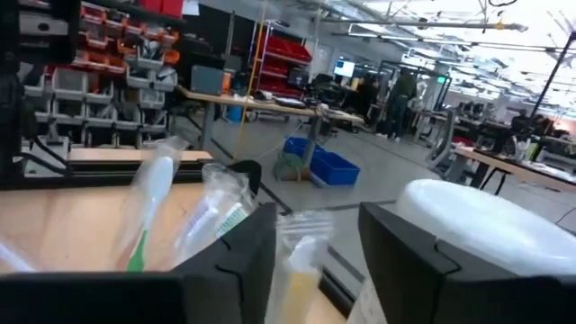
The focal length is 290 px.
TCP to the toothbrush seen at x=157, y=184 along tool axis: 99 millimeters
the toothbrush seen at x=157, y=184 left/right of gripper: left
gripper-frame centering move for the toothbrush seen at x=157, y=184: left by 108 millimeters / down by 34 millimeters
